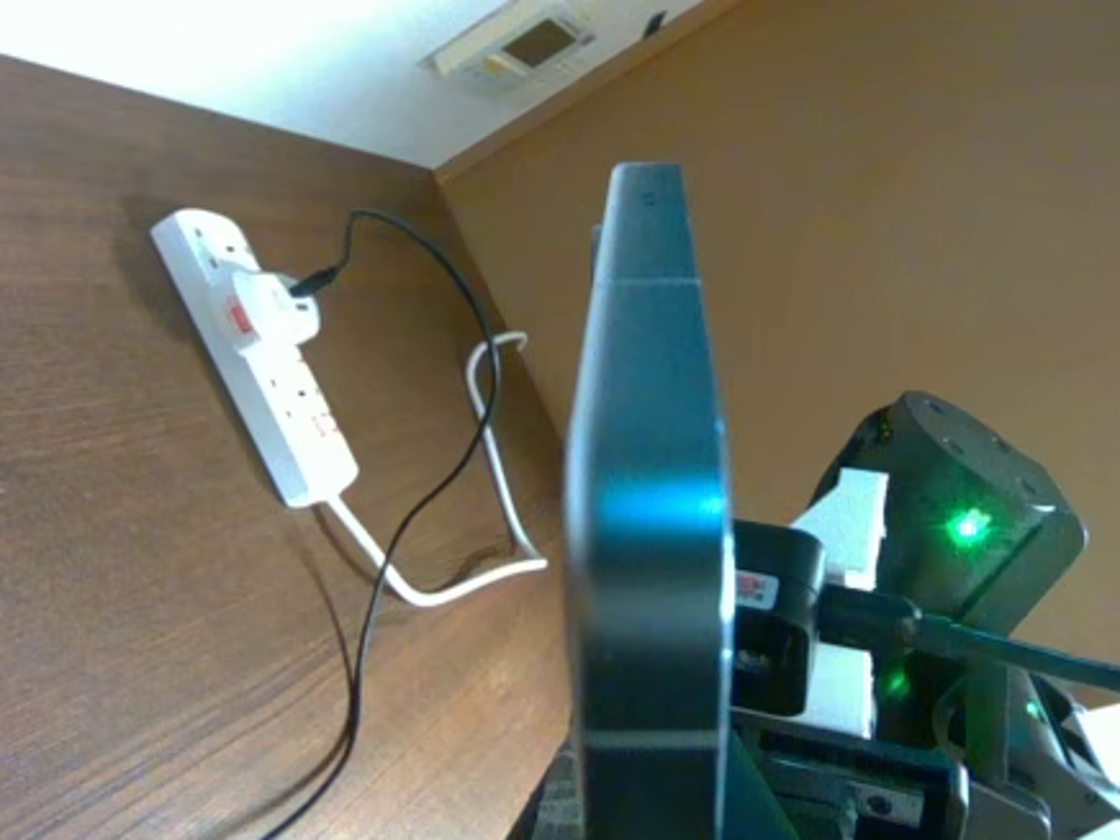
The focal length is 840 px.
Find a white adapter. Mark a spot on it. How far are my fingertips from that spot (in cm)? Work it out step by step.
Where the fingertips would meet: at (651, 758), depth ≈ 9.5 cm
White adapter: at (255, 322), depth ≈ 51.7 cm
Forward = object depth - fingertip depth = 51.7 - 9.5 = 42.2 cm
Right of the fingertips ≈ -25.0 cm
Down from the fingertips ≈ -12.1 cm
Distance = √(forward² + right² + down²) = √(42.2² + (-25.0)² + (-12.1)²) = 50.5 cm
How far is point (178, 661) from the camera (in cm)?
43.6
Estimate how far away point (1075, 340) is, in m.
0.826
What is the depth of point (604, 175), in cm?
92.8
